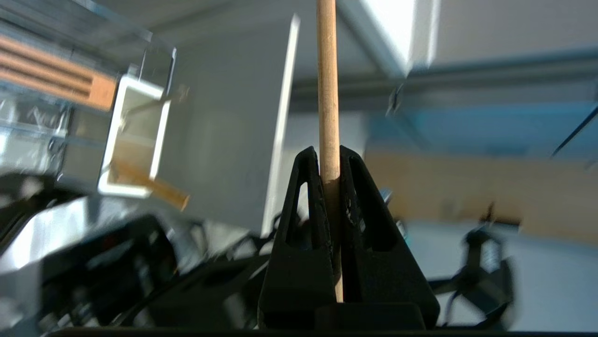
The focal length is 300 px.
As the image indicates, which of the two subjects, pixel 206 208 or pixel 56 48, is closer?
pixel 206 208

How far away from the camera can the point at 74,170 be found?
0.497 m

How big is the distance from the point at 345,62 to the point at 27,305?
83.9 centimetres

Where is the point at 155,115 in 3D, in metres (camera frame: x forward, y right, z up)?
(0.481, -0.228, 0.092)

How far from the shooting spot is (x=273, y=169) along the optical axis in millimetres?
379

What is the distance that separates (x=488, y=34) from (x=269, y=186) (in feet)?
1.680

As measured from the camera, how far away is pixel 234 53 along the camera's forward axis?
441mm

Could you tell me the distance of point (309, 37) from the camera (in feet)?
2.093

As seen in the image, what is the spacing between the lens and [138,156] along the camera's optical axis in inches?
18.46

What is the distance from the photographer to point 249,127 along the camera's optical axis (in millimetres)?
404

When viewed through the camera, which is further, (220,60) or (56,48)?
(56,48)

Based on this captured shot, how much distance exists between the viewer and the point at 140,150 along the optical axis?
0.471 m

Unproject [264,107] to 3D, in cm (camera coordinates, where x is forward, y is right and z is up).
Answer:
(39.3, -4.5, 8.5)

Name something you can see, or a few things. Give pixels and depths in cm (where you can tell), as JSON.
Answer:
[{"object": "white utensil caddy", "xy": [135, 135], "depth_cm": 46.6}, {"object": "held chopstick", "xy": [327, 84]}]

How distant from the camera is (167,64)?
1.770ft

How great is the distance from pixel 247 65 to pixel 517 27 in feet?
1.601

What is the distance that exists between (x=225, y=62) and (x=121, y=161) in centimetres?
21.5
